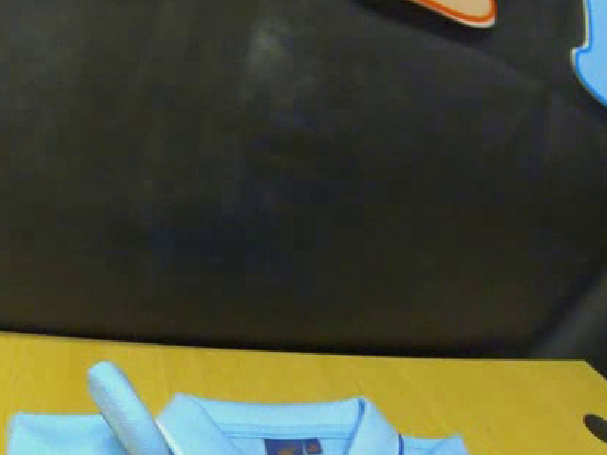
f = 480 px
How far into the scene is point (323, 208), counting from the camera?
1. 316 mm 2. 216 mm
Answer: 1
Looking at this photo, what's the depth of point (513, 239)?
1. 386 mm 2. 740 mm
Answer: 1
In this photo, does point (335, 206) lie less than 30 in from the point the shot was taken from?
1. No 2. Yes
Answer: 2
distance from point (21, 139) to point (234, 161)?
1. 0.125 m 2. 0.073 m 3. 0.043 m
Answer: 1
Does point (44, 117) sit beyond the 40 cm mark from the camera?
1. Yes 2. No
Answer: 2
